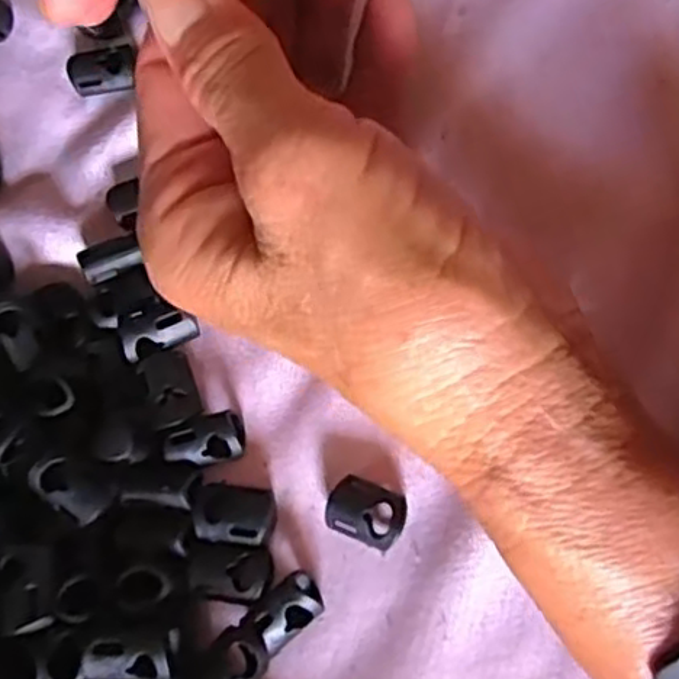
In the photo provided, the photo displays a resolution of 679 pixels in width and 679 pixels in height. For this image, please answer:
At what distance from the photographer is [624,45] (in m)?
0.23

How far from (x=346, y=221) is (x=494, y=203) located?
0.10 meters

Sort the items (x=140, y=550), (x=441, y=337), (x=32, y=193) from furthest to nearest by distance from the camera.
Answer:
(x=32, y=193)
(x=140, y=550)
(x=441, y=337)

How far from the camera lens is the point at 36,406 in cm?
22.4

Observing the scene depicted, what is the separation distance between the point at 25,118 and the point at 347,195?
15.0cm

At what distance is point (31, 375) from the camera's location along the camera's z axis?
22.9 centimetres

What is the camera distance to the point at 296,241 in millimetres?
153

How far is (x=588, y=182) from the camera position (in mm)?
227

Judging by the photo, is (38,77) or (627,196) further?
(38,77)

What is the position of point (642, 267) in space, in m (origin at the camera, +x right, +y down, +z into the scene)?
(0.084, -0.020, 0.222)

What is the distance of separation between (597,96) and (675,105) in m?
0.02

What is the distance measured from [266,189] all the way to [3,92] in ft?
0.48

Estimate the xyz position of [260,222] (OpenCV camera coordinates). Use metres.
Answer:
(-0.015, -0.022, 0.156)

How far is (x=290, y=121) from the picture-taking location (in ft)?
0.49

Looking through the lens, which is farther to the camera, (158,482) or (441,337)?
(158,482)

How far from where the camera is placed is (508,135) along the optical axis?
0.758 ft

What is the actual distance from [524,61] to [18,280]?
159 mm

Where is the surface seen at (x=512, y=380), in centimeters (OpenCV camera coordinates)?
(3.1, 0.7, 14.9)

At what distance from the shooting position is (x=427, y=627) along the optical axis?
0.719ft

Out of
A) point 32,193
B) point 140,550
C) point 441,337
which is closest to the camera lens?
point 441,337

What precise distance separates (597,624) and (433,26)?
0.17 meters

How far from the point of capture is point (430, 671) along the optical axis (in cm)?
21.8

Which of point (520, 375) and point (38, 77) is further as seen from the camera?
point (38, 77)
